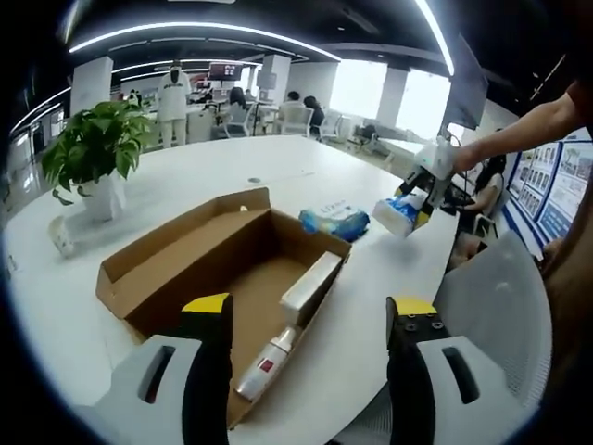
(1) Kindly provide the distance between the spot at pixel (x=316, y=75) and the white table seen at (x=367, y=313). No need to be exact.
Solution: 23 feet
(2) Give me the depth of the open shoe box seen at (x=223, y=269). No need to be exact.
Solution: 1 foot
(3) Checking: how far is the spot at pixel (x=347, y=78) from the open shoe box seen at (x=223, y=269)? No need to be exact.
Solution: 21 feet
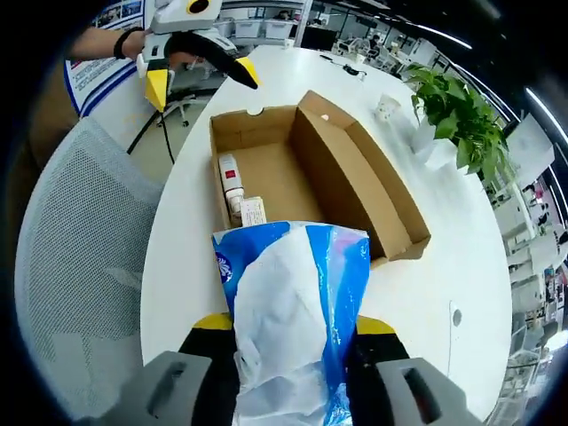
(4) Kindly provide the distance between the shoe box seen at (x=302, y=169) and the spot at pixel (x=261, y=298). No need to be exact.
Solution: 1 foot
(5) Give me the depth of the shoe box seen at (x=302, y=169). No need to be exact.
Solution: 1 foot
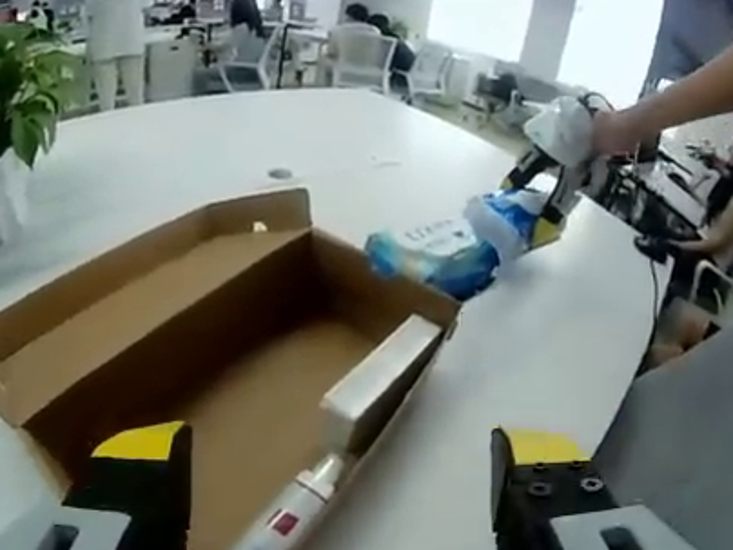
(6) Kindly provide the distance between the white tube seen at (x=280, y=527) and the wipes pack seen at (x=434, y=256). No need to be exact.
Solution: 1 foot
(7) Give me the depth of the open cardboard shoe box seen at (x=211, y=374). No need to be exact.
Solution: 1 foot
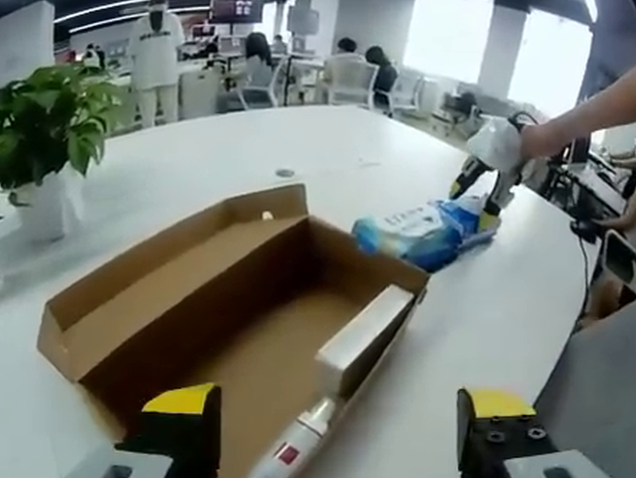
(8) Kindly provide the distance between the spot at pixel (x=345, y=312) and the spot at pixel (x=124, y=274). No need to be exact.
Solution: 1 foot
(9) Give me the depth of the open brown cardboard shoe box seen at (x=218, y=316). No need to be exact.
Solution: 1 foot
